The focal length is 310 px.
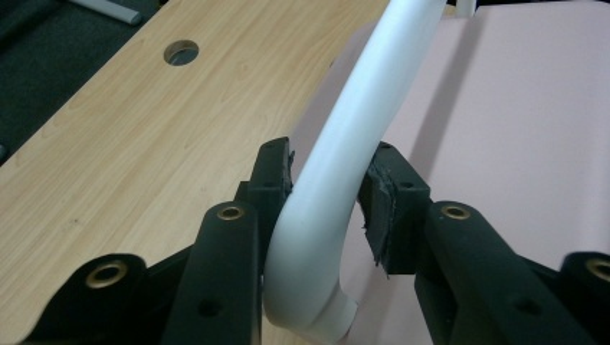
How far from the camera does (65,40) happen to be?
4.531ft

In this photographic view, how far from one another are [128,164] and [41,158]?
10.8cm

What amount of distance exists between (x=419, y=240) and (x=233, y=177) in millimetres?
285

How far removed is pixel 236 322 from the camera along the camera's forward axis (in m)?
0.049

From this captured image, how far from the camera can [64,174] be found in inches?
13.97

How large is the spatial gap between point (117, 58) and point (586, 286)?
20.62 inches

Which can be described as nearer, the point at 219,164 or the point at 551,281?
the point at 551,281

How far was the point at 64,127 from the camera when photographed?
38.5 centimetres

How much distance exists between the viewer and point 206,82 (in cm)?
41.0

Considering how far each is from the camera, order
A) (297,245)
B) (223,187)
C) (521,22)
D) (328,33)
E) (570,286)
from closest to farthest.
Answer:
(570,286), (297,245), (521,22), (223,187), (328,33)

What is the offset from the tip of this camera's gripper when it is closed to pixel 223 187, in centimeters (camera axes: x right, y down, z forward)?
(-9.4, 2.1, 23.4)

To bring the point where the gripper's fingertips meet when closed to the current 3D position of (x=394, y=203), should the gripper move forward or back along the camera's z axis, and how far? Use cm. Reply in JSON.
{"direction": "back", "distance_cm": 2.5}

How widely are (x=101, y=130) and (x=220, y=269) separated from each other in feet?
1.324

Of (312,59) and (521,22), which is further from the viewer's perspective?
(312,59)

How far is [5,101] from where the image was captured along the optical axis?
48.83 inches

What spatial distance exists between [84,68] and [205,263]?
1.612 m

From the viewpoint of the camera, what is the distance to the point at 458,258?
2.44 inches

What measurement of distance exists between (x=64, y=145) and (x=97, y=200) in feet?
0.309

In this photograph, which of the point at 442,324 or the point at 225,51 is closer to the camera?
the point at 442,324

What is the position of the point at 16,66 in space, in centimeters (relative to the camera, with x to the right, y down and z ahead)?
(-122.7, -45.1, 132.0)

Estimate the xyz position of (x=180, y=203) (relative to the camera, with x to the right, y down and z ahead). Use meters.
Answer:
(-0.134, 0.033, 0.335)

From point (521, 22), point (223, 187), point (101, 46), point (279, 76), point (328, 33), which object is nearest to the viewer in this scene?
point (521, 22)

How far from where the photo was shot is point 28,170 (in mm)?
359

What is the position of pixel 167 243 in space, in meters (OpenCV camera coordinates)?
(-0.140, 0.072, 0.316)

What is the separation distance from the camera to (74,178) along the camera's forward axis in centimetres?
35.2

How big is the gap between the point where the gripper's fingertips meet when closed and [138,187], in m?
0.304

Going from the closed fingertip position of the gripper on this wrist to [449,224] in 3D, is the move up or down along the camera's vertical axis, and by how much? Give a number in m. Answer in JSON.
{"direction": "down", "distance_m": 0.017}
